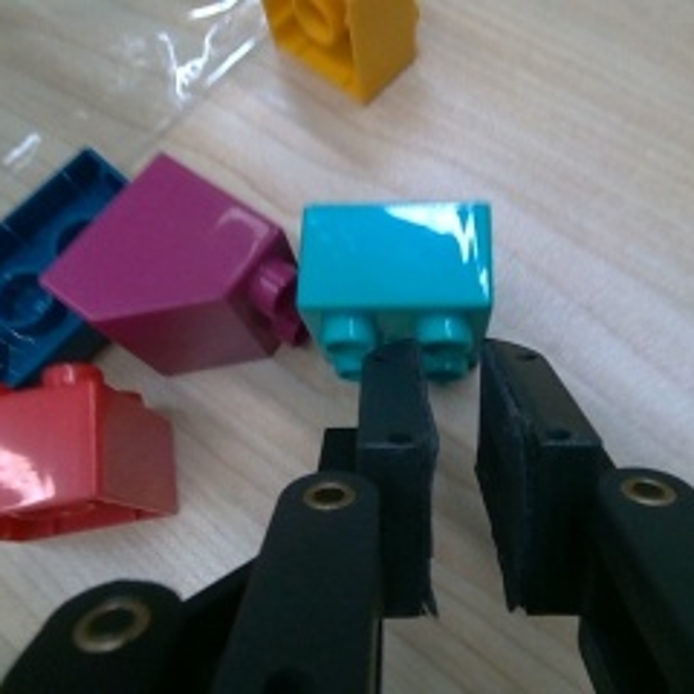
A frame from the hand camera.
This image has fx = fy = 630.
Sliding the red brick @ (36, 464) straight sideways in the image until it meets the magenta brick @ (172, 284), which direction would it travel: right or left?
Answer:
right
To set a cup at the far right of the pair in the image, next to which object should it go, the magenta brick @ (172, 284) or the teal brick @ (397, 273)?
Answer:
the teal brick
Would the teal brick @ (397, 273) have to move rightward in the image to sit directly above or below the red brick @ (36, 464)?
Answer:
no
